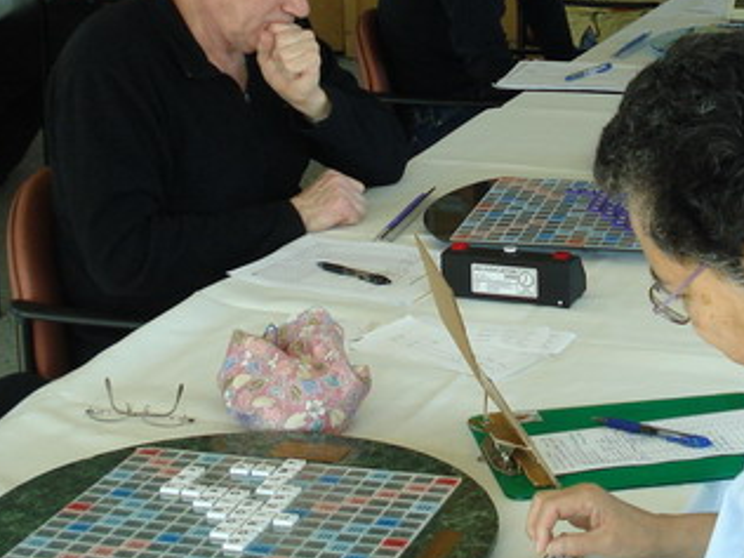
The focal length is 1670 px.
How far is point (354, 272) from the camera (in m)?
2.205
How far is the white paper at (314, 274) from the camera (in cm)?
223.8
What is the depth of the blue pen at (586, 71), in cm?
347.9
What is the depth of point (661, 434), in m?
1.697
